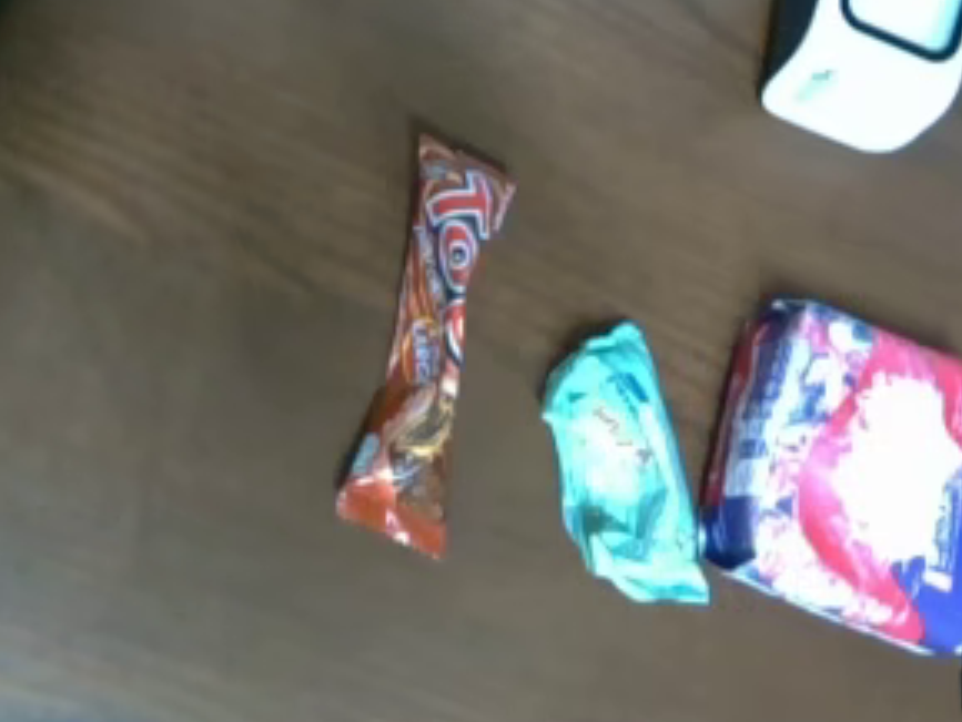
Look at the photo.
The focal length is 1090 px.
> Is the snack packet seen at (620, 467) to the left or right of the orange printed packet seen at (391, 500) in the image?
Right.
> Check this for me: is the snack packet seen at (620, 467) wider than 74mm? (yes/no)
No.
